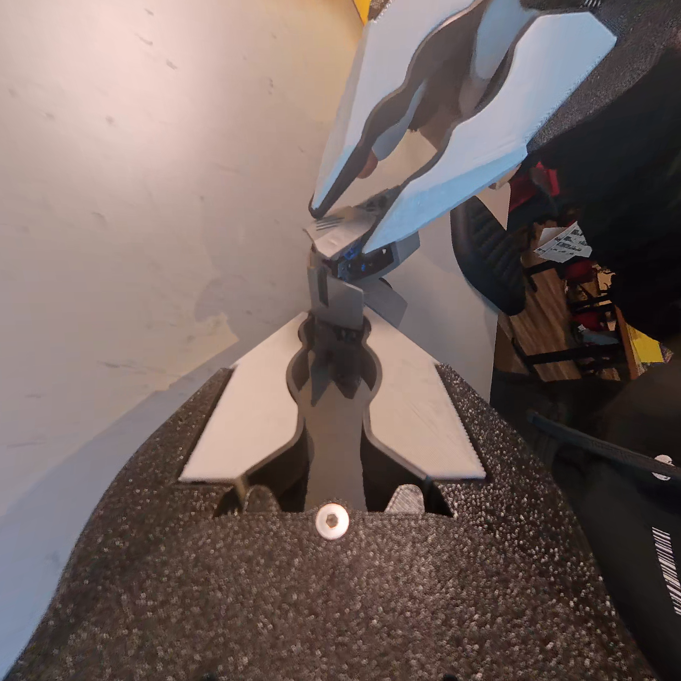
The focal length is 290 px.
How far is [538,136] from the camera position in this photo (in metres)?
0.095

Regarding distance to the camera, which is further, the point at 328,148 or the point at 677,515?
the point at 677,515

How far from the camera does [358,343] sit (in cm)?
12.8

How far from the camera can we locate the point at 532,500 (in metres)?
0.059

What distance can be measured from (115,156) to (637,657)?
203 mm

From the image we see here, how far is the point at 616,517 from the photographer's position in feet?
0.661

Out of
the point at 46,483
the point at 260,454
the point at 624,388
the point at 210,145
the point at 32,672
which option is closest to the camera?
the point at 32,672

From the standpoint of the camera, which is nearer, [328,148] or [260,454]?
[260,454]

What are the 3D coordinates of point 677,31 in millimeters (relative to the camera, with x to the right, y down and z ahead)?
(105, -96, 89)

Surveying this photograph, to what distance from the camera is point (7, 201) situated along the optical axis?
3.83 inches

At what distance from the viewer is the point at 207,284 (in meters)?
0.136

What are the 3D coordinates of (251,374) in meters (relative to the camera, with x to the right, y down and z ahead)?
(-0.029, 0.011, 0.092)

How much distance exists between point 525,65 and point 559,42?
0.012 metres

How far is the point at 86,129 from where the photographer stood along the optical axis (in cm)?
11.7

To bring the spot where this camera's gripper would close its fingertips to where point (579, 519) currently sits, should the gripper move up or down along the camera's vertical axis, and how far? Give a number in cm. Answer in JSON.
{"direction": "down", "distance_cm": 14.5}

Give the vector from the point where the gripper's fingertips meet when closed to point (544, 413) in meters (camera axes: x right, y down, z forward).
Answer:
(0.194, 0.084, 0.119)

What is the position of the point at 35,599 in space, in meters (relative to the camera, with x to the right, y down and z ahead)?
(-0.089, 0.076, 0.084)

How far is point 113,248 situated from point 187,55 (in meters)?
0.124

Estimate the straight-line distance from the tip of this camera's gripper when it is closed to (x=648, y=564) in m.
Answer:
0.252

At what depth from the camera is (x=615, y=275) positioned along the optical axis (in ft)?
1.023

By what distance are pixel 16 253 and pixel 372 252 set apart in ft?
0.404

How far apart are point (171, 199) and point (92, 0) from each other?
0.093 m

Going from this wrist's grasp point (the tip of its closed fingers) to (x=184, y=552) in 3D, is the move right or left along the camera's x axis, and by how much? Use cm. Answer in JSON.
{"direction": "left", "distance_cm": 2.6}

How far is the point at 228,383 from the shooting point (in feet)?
0.291

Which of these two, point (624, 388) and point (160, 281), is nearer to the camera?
point (160, 281)

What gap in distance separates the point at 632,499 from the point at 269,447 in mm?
278

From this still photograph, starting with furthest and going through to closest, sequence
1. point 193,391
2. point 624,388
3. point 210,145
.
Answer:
point 624,388
point 210,145
point 193,391
